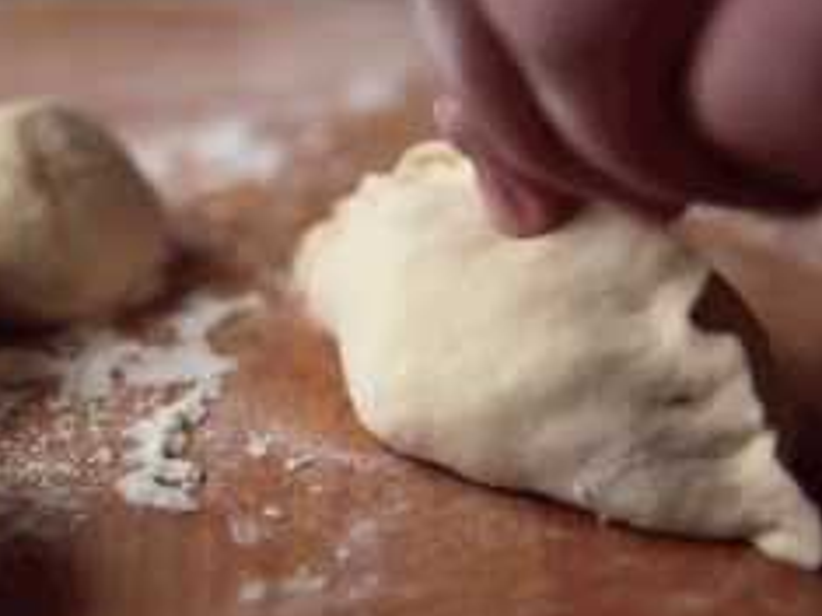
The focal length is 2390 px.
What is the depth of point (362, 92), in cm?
58.9
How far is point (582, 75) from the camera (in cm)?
34.5
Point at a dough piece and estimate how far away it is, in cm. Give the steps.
Position in the image: (554, 362)
Opposite edges: (316, 229), (820, 523)
Size in pixels = √((820 − 316)² + (523 − 229)²) = 583 px
Actual size ≈ 10.0 cm
Depth = focal length × actual size / size in pixels = 2390 × 10.0 / 583 = 41.0 cm
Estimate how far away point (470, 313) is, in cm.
41.8
